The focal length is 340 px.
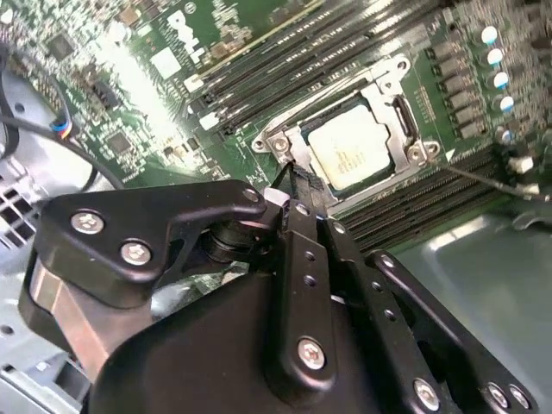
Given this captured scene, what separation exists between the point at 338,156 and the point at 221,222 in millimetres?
121

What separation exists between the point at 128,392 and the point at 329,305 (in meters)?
0.046

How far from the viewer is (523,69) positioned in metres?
0.198

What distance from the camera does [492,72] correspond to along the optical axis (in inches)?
7.80

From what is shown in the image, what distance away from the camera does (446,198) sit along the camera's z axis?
0.232m

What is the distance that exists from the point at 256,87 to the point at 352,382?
167 millimetres

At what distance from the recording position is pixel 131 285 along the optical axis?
0.219 feet

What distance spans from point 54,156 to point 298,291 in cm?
22.1

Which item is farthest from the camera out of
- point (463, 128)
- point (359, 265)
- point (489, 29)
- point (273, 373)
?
point (463, 128)

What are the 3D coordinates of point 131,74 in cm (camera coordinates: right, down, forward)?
(-8.3, -7.5, 19.6)

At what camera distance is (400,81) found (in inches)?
7.86

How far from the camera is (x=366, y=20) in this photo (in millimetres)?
185

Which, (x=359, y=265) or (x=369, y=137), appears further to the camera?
(x=369, y=137)

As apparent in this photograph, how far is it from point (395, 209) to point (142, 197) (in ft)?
0.613

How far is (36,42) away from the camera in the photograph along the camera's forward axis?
18.8cm

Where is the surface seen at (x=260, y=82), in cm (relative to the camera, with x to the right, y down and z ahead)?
(-0.8, -7.0, 19.7)

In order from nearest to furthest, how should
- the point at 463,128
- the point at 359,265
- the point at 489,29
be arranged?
the point at 359,265
the point at 489,29
the point at 463,128

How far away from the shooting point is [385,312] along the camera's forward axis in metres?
0.088

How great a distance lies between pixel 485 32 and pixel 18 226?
0.304 meters

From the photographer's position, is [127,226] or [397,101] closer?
[127,226]

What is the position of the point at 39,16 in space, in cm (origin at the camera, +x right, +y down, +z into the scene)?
(-12.7, -10.2, 18.3)

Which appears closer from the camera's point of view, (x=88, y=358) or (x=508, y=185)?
(x=88, y=358)

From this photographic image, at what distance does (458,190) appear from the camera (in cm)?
23.0
